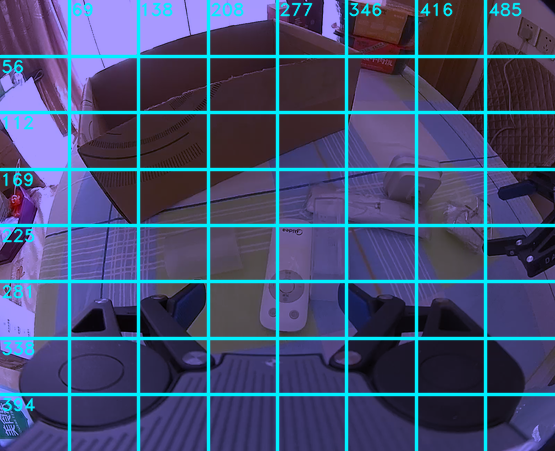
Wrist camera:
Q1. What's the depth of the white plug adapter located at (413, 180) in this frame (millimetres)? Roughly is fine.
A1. 253

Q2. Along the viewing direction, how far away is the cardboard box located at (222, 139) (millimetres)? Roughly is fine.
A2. 264

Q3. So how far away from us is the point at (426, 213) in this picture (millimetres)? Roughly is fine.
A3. 265

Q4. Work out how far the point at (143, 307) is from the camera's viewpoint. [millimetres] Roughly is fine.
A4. 85

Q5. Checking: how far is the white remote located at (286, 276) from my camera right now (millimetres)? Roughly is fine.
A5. 233

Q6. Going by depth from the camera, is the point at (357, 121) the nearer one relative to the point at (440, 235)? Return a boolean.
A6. false

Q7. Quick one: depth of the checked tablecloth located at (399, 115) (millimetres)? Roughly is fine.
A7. 400

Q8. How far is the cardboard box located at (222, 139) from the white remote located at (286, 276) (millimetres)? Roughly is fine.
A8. 156

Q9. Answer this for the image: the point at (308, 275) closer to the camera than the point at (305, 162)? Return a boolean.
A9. true

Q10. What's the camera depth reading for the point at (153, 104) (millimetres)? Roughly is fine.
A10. 373

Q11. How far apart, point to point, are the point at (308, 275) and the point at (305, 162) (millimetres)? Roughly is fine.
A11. 160

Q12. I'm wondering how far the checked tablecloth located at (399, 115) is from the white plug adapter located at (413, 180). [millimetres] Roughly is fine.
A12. 222

